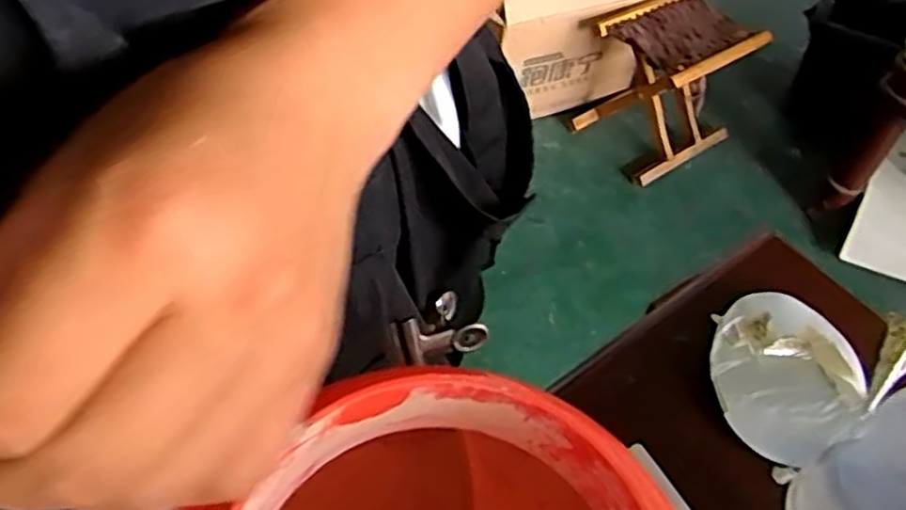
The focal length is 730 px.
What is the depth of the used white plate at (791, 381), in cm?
53.6
